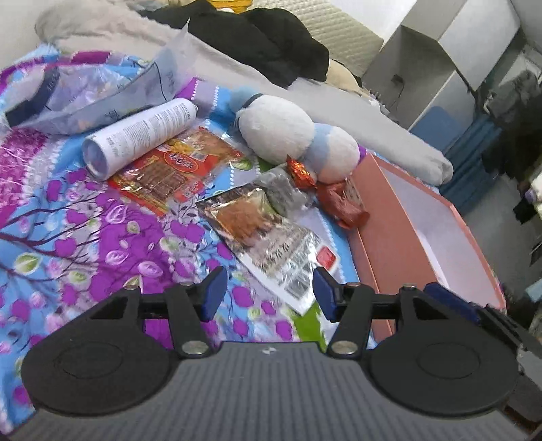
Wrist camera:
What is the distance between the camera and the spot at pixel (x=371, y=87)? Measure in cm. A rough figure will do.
~195 cm
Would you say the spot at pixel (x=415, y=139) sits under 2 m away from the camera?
yes
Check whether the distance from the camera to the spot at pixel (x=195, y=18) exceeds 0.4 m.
yes
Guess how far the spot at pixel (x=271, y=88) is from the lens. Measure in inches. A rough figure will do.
~23 in
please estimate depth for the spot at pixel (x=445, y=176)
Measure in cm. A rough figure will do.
~107 cm
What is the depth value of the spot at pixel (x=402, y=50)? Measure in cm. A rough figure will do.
~167 cm
